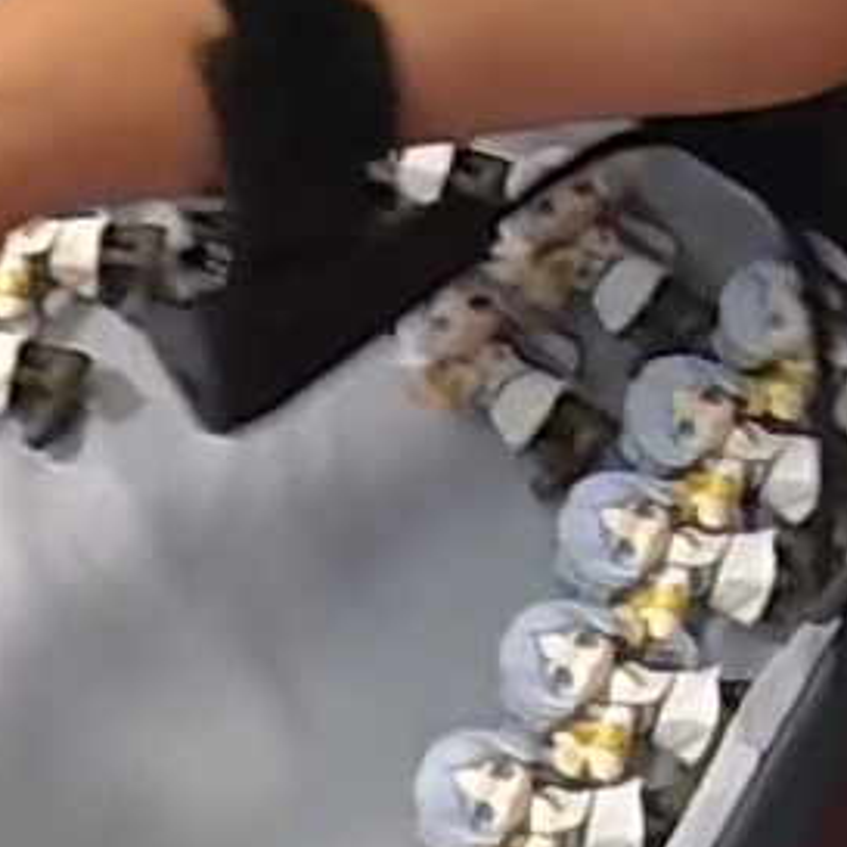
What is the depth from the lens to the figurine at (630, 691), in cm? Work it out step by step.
Edge pixels: (500, 686), (734, 686)
True span across the line of sight ≈ 5.4 cm
Span in the image = 734 − 500 = 234 px
Focal length ≈ 1790 px
Distance from the camera = focal length × true span ÷ span in the image = 1790 × 5.4 ÷ 234 = 41.3 cm
